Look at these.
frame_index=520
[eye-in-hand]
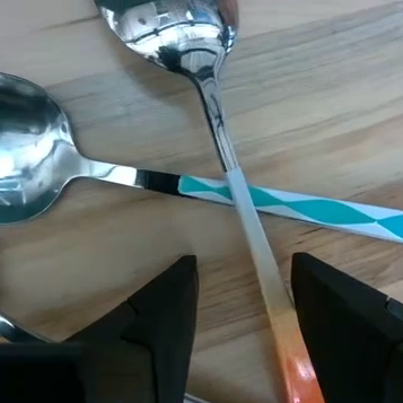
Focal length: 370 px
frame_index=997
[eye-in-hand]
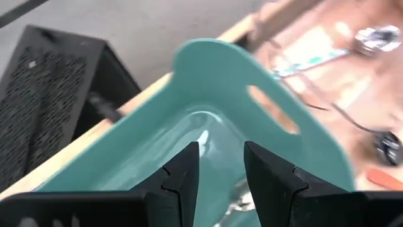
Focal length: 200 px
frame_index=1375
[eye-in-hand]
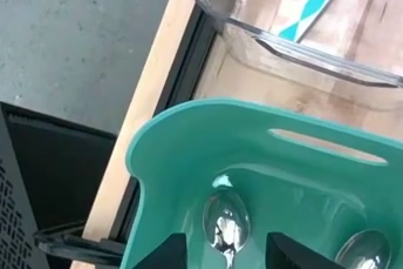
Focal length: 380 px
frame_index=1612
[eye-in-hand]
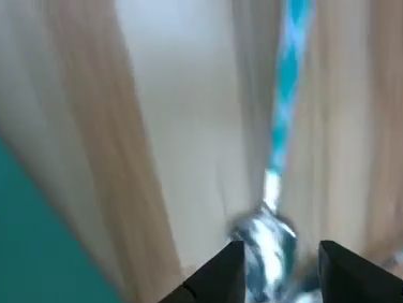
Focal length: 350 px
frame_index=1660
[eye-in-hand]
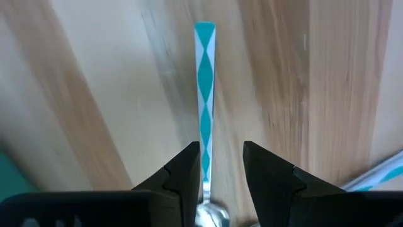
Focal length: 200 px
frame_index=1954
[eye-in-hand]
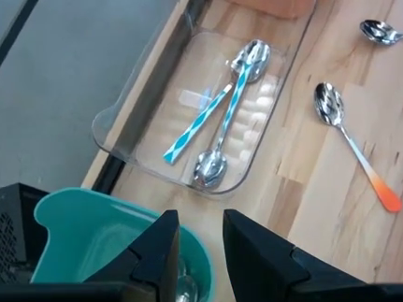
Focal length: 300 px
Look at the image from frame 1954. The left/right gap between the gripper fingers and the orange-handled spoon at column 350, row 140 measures 20.3 cm to the right.
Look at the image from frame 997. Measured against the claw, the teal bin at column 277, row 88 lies right.
